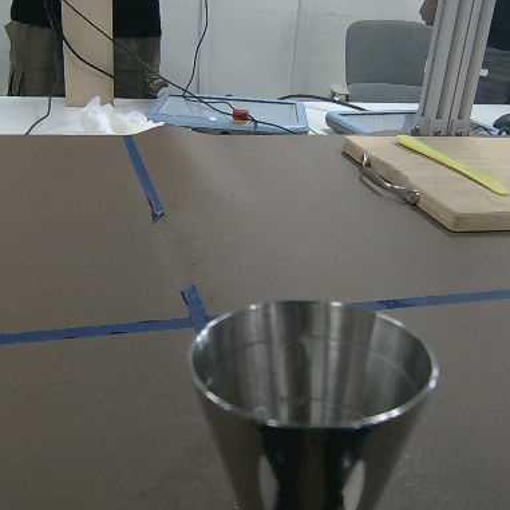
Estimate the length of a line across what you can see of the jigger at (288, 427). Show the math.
Real size ≈ 5.3 cm
Edges: (210, 427), (410, 427)
Apparent size = 410 - 210 = 200 px
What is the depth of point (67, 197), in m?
0.518
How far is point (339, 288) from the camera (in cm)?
40.7
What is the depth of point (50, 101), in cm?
129.5
